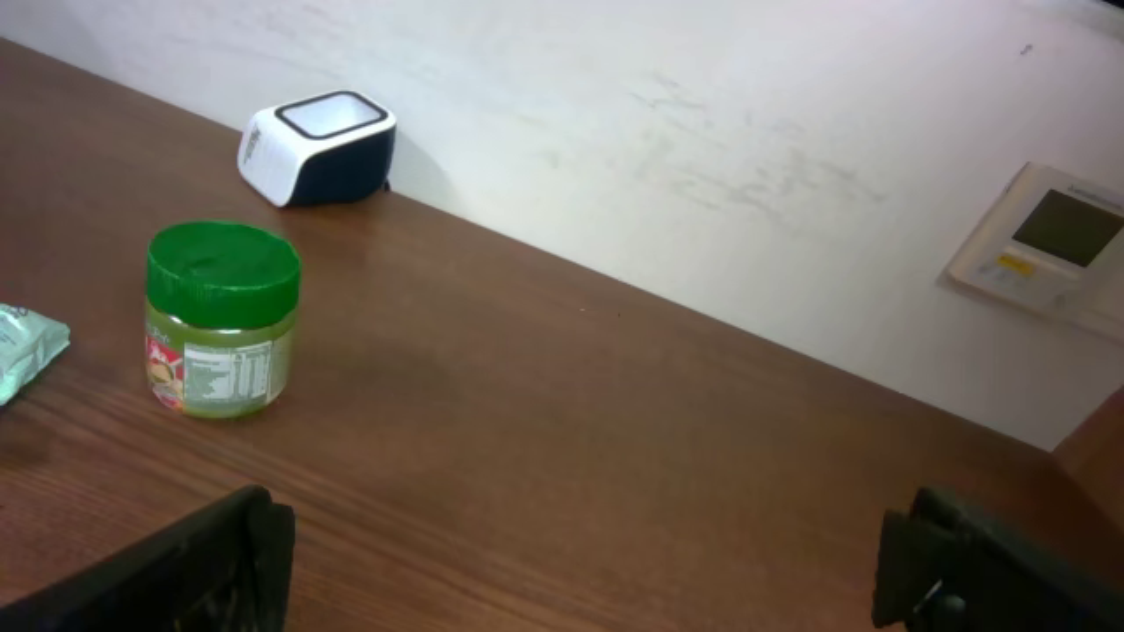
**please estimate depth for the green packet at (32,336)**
roughly 26.7 cm

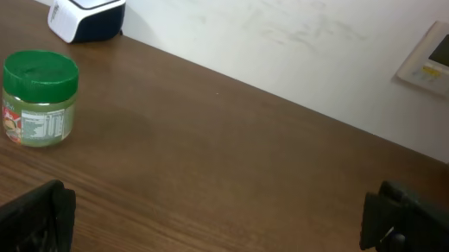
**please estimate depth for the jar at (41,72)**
roughly 26.7 cm

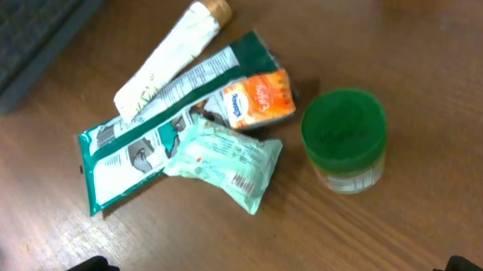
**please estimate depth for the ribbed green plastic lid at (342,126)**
roughly 23.5 cm

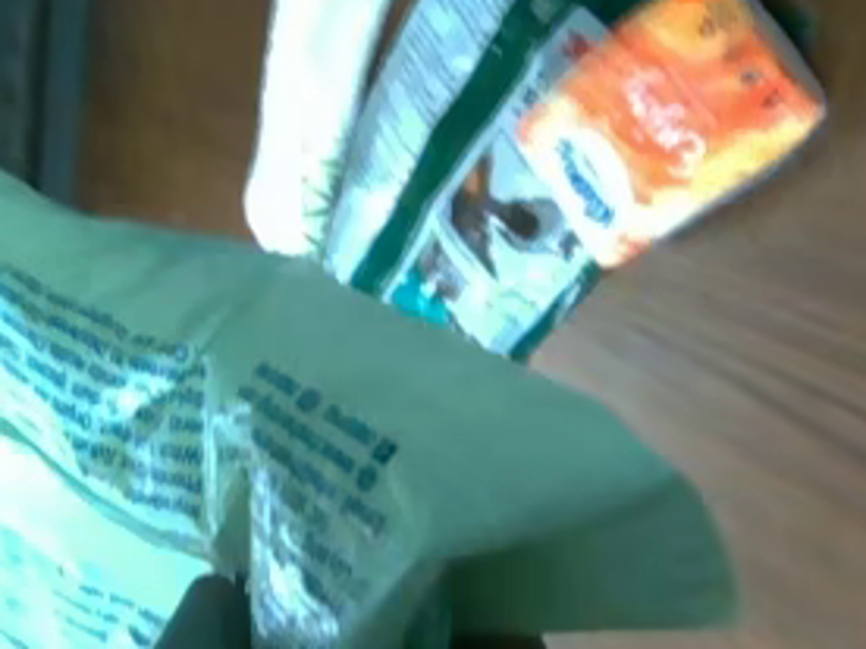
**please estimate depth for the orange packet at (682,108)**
roughly 27.5 cm

